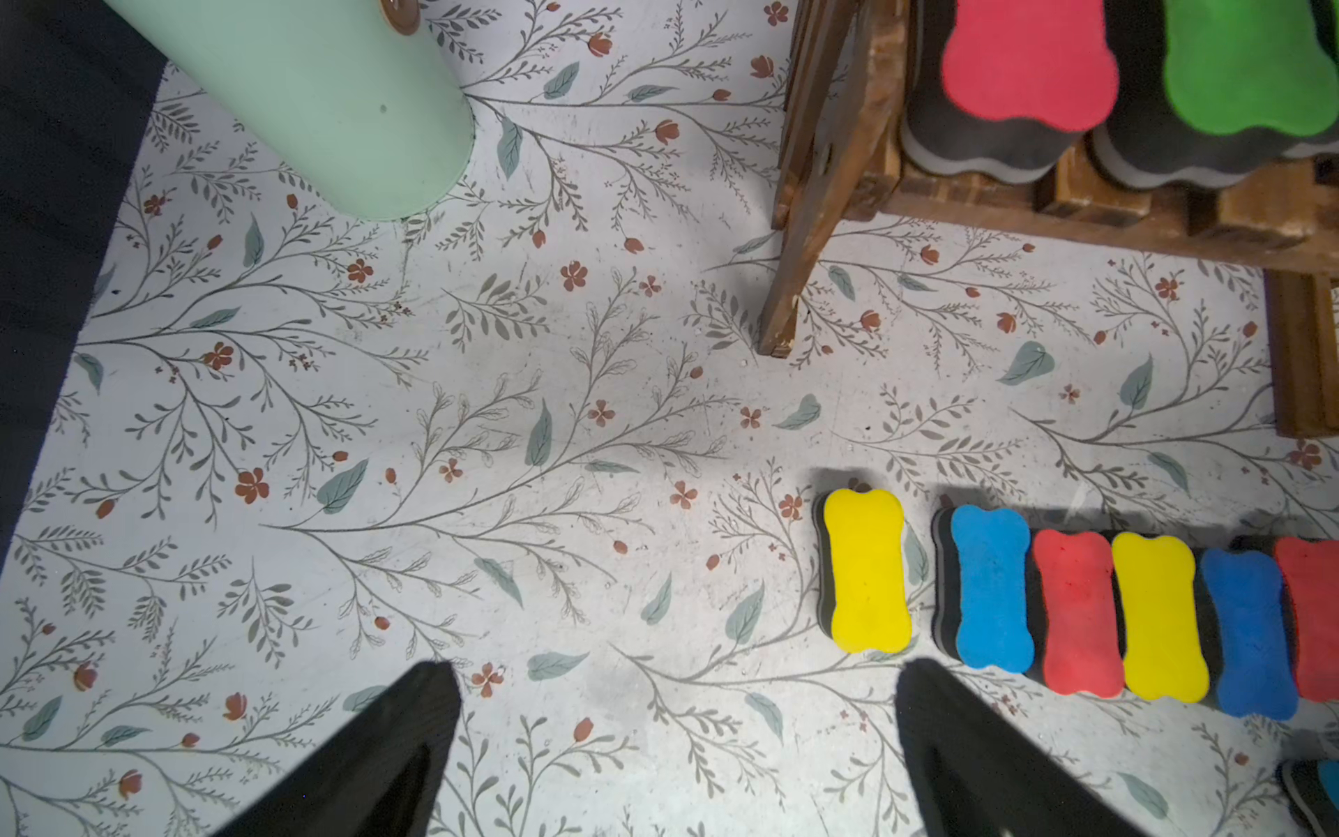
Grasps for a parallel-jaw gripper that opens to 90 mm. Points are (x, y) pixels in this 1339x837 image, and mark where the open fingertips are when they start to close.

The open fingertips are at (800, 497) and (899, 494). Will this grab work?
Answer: Yes

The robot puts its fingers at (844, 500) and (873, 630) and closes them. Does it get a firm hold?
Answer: No

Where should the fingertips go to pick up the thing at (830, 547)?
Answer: [[798, 564], [911, 565]]

